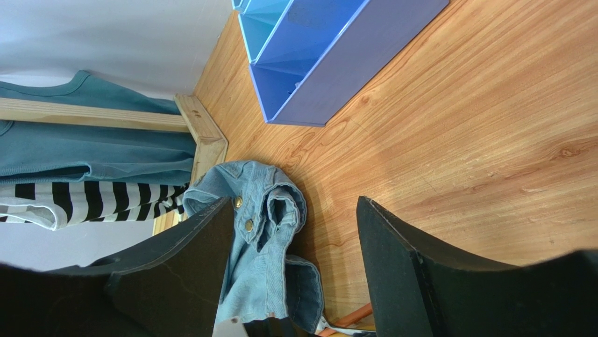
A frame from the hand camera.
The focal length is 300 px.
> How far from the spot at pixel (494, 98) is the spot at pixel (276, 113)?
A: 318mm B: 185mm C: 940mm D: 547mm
B
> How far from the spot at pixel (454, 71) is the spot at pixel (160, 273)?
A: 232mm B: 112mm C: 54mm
A
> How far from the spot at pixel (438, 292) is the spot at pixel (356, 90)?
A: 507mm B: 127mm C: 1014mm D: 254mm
D
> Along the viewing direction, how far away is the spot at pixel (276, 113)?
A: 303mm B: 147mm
A
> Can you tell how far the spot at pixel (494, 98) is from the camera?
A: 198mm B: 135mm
A
